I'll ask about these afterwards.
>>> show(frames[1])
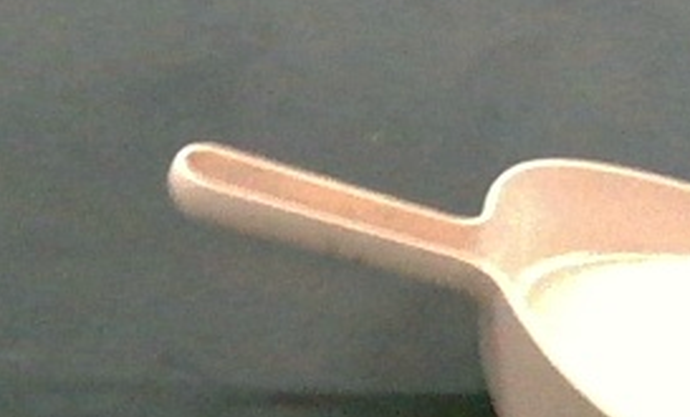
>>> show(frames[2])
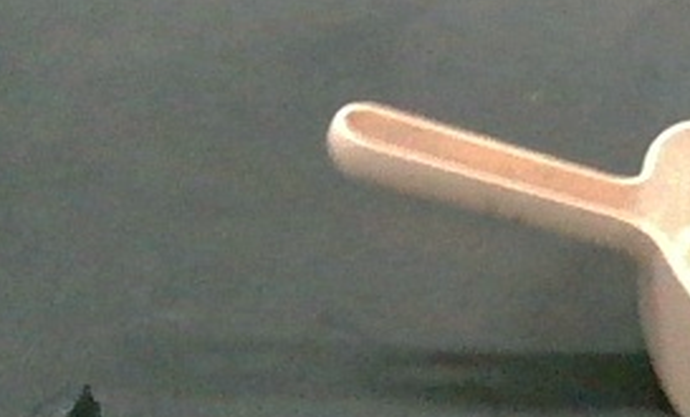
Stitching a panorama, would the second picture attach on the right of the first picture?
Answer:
no
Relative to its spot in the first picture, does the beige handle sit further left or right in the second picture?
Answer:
right
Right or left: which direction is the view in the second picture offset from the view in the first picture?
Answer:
left
